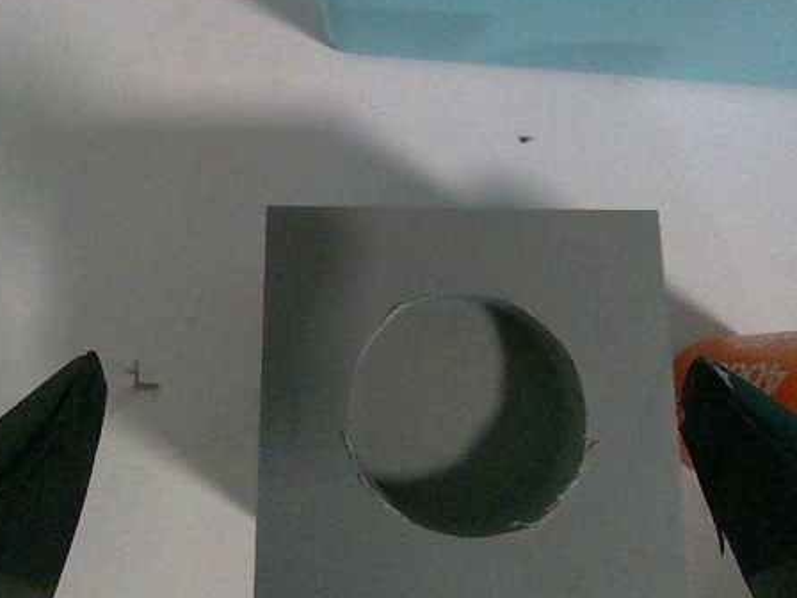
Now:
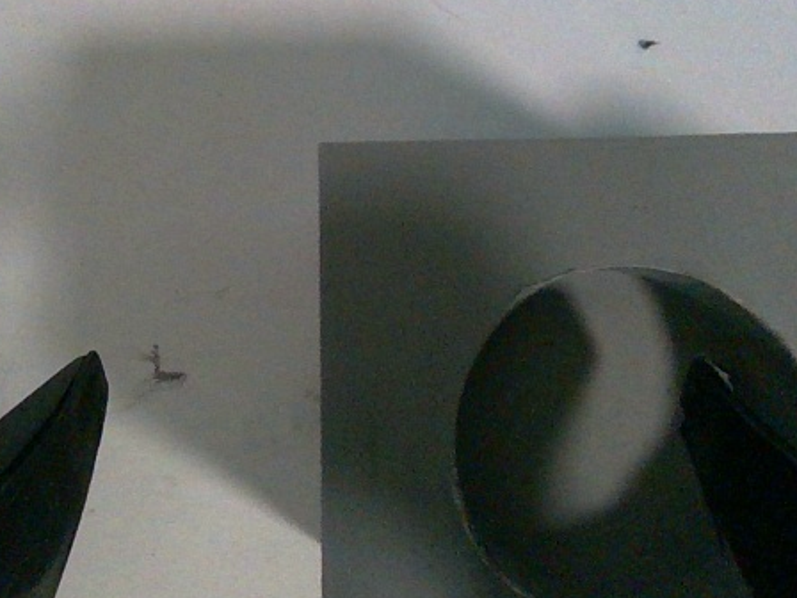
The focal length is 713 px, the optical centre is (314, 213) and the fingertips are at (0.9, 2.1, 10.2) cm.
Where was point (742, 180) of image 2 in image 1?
[547, 239]
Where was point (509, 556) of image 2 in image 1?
[390, 492]
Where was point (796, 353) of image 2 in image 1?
[572, 355]
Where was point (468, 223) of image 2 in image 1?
[367, 262]
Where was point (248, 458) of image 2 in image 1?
[206, 452]
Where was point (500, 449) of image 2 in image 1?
[384, 419]
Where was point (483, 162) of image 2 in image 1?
[380, 222]
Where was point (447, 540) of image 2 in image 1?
[345, 476]
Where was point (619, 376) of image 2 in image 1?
[466, 369]
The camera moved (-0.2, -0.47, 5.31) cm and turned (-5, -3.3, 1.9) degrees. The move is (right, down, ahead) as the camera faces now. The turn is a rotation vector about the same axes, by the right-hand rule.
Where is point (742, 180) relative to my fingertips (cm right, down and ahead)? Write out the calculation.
Match in image 1: (547, 239)
Lens distortion: small
Corrected for the turn = (547, 239) rotated by (5, 3.3, -1.9) degrees = (593, 168)
Shift in x = 593 - 742 = -149 px
Pixels from centre = 593 - 314 = 279 px
Depth = (focal length * move right - pixels from centre * move ahead) / shift = (713 * (-0.2) - 279 * 5.31) / (-149) = (-142.6 - 1481.49) / (-149) = -1624.09 / (-149) = 10.9 cm
Right of the camera = (x - centre x) * depth / focal length = (742 - 314) * 10.9 / 713 = 6.5 cm
Down from the camera = (y - centre y) * depth / focal length = (180 - 213) * 10.9 / 713 = -0.5 cm
From the fingertips = (right, down, depth) - fingertips = (6.5, -0.5, 10.9) - (0.9, 2.1, 10.2) = (5.6, -2.6, 0.7) cm
If I closed now, would that point be between the fingertips? no
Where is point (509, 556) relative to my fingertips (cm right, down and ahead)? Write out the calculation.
Match in image 1: (390, 492)
Lens distortion: small
Corrected for the turn = (390, 492) rotated by (5, 3.3, -1.9) degrees = (437, 421)
Shift in y = 421 - 556 = -135 px
Pixels from centre = 421 - 213 = 208 px
Depth = (focal length * move down - pixels from centre * move ahead) / shift = (713 * (-0.47) - 208 * 5.31) / (-135) = (-335.11 - 1104.48) / (-135) = -1439.59 / (-135) = 10.7 cm
Right of the camera = (x - centre x) * depth / focal length = (509 - 314) * 10.7 / 713 = 2.9 cm
Down from the camera = (y - centre y) * depth / focal length = (556 - 213) * 10.7 / 713 = 5.1 cm
From the fingertips = (right, down, depth) - fingertips = (2.9, 5.1, 10.7) - (0.9, 2.1, 10.2) = (2.0, 3.0, 0.5) cm
If I closed now, would that point be between the fingertips? no
